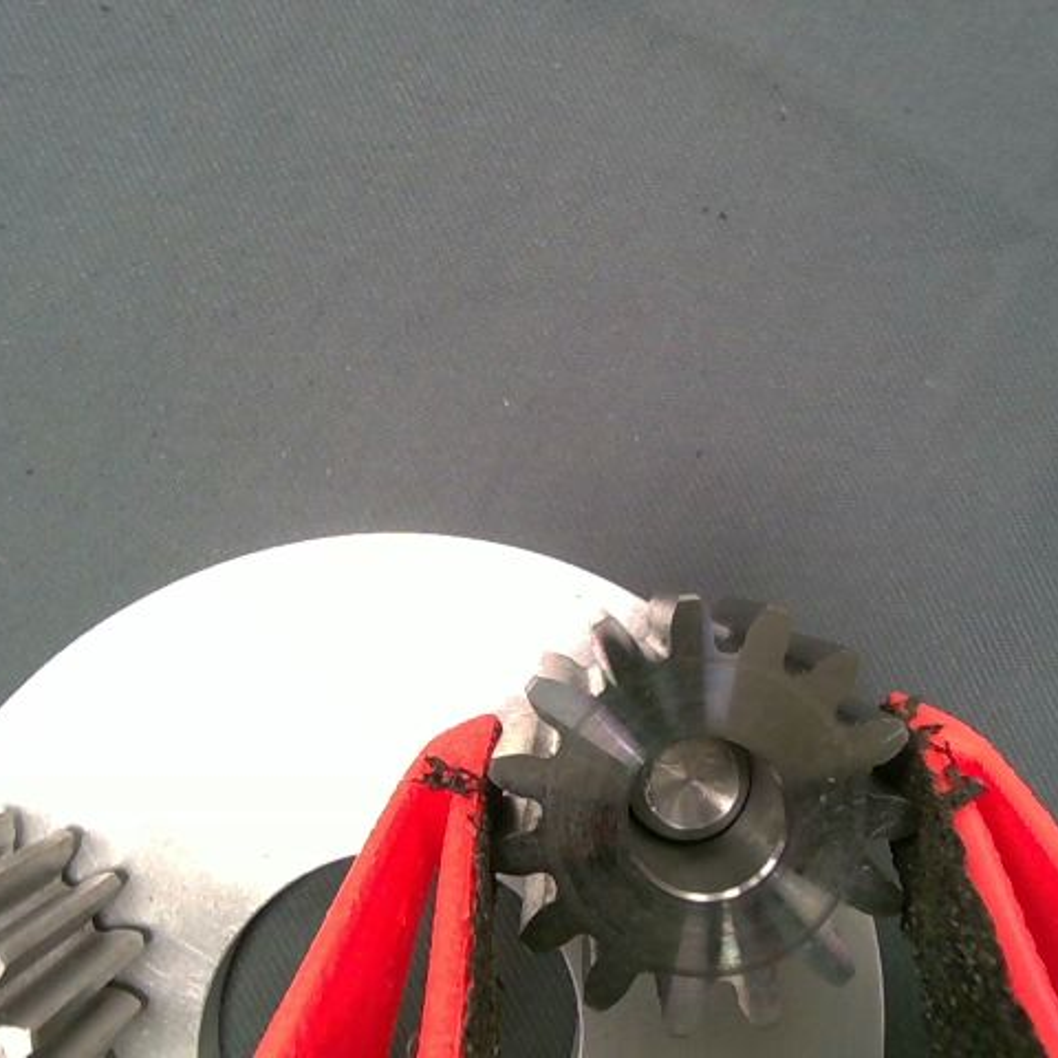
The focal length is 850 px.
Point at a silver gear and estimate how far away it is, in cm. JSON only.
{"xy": [25, 946], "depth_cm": 9.8}
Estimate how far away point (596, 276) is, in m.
0.134
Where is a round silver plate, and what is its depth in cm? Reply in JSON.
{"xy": [236, 730], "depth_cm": 11.8}
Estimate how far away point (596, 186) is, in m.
0.134
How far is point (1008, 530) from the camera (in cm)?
14.1
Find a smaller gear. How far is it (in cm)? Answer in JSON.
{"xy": [695, 823], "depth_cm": 8.2}
